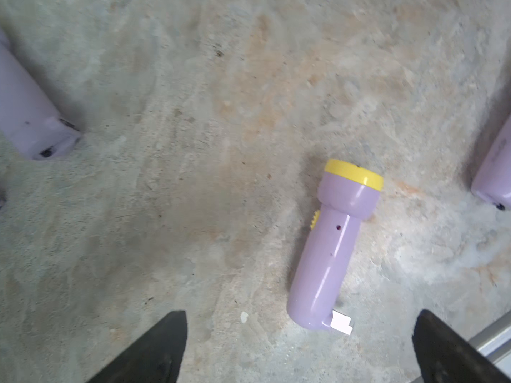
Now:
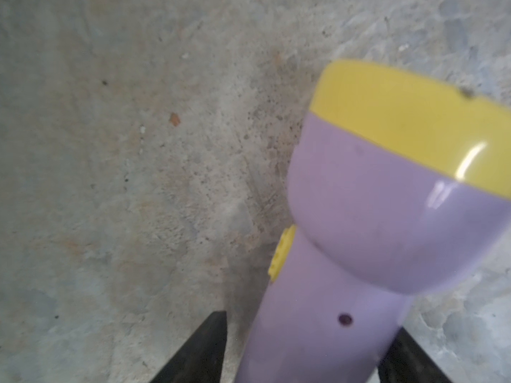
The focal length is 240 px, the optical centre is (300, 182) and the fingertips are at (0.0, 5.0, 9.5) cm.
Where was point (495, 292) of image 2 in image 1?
[398, 245]
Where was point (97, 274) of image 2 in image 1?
[221, 247]
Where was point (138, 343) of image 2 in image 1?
[234, 287]
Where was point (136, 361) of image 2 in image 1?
[231, 299]
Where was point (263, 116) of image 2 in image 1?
[303, 175]
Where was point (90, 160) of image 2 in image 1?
[230, 192]
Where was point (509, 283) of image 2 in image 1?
[403, 240]
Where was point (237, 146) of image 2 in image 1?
[292, 186]
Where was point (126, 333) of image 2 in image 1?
[229, 281]
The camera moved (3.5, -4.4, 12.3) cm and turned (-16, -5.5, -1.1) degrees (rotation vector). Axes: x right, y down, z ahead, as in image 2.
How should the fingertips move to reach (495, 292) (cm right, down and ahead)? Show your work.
In image 1: (398, 245)
Lens distortion: small
Corrected for the turn = (398, 245) rotated by (16, 5.5, 1.1) degrees = (422, 180)
Disparity in y = 180 - 292 = -112 px
Pixels from centre = 180 - 182 = -2 px
Depth = (focal length * move down - pixels from centre * move ahead) / disparity = (240 * (-4.4) - (-2) * 12.3) / (-112) = (-1056 - (-24.6)) / (-112) = -1031.4 / (-112) = 9.2 cm
Right of the camera ~ 7.5 cm
Down from the camera ~ 4.0 cm
From the fingertips = (right, down, depth) - fingertips = (7.5, 4.0, 9.2) - (0.0, 5.0, 9.5) = (7.5, -1.0, -0.3) cm
Between the fingers? no
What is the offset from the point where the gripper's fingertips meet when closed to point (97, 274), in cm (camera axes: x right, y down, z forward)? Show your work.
In image 1: (221, 247)
Lens distortion: small
Corrected for the turn = (221, 247) rotated by (16, 5.5, 1.1) degrees = (248, 176)
Disparity in x = 248 - 97 = 151 px
Pixels from centre = 248 - 300 = -52 px
Depth = (focal length * move right - pixels from centre * move ahead) / disparity = (240 * 3.5 - (-52) * 12.3) / 151 = (840 - (-639.6)) / 151 = 1479.6 / 151 = 9.8 cm
Right of the camera ~ -8.3 cm
Down from the camera ~ 3.5 cm
From the fingertips = (right, down, depth) - fingertips = (-8.3, 3.5, 9.8) - (0.0, 5.0, 9.5) = (-8.3, -1.5, 0.3) cm
Between the fingers? no
